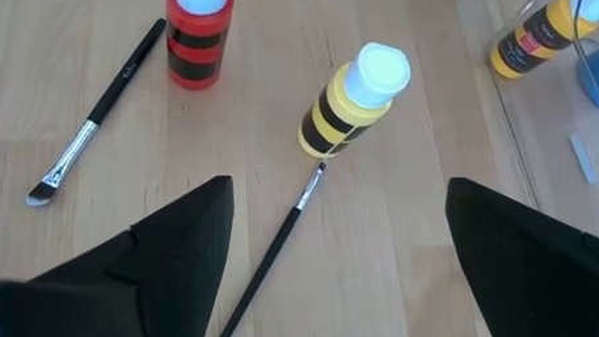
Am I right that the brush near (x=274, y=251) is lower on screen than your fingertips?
yes

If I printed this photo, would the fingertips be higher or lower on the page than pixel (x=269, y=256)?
higher

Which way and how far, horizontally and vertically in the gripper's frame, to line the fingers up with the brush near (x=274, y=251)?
1.1 inches to the left and 4.0 inches down

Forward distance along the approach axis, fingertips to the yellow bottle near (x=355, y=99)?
approximately 4.1 inches

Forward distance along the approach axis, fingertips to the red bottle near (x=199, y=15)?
approximately 4.5 inches

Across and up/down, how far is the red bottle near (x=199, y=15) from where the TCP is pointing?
2.4 inches to the left and 1.3 inches up

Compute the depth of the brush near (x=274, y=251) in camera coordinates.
approximately 9.8 inches

